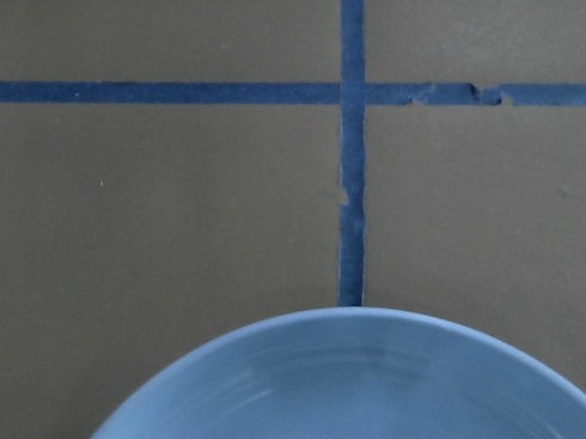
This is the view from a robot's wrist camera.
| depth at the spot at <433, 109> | 22 cm |
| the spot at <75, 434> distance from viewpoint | 19 cm |
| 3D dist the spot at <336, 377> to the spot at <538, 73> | 14 cm |
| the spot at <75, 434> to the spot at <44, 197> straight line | 9 cm |
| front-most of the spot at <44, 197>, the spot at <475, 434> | the spot at <475, 434> |
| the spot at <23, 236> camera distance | 22 cm |
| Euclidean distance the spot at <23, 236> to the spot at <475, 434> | 18 cm |
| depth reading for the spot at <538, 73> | 22 cm |
